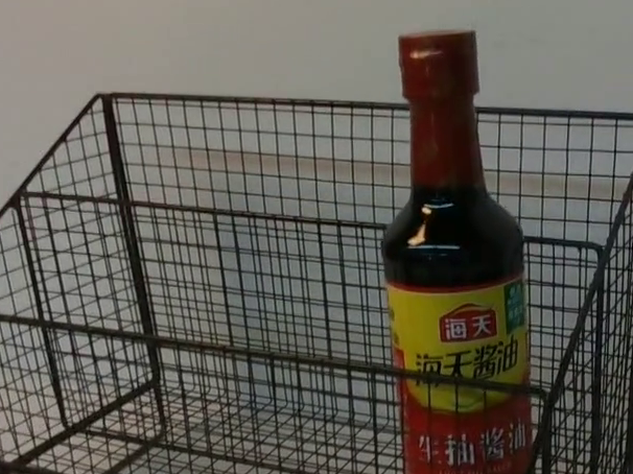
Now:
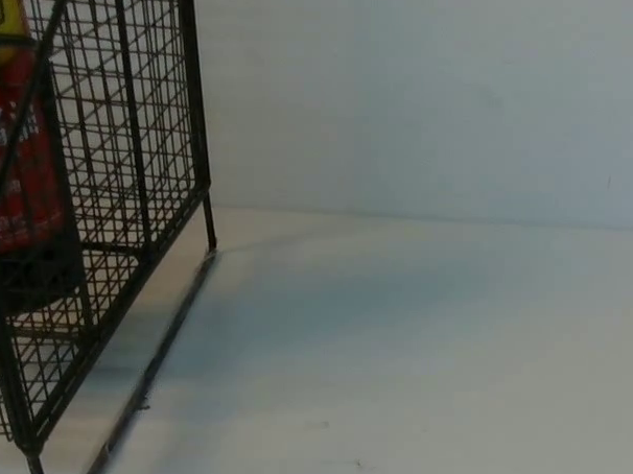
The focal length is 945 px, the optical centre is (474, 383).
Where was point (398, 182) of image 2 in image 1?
out of view
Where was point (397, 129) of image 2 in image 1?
out of view
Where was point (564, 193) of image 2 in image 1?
out of view
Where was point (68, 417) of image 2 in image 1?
out of view
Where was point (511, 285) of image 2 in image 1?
out of view
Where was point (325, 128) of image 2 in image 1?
out of view
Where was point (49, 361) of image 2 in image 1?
out of view
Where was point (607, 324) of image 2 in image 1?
out of view
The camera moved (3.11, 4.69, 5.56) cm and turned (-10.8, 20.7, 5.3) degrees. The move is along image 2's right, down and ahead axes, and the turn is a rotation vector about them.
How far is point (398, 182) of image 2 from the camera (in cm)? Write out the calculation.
In image 1: out of view, so can't triangulate
Depth: about 56.6 cm
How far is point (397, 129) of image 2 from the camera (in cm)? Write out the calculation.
In image 1: out of view, so can't triangulate
Depth: about 54.6 cm
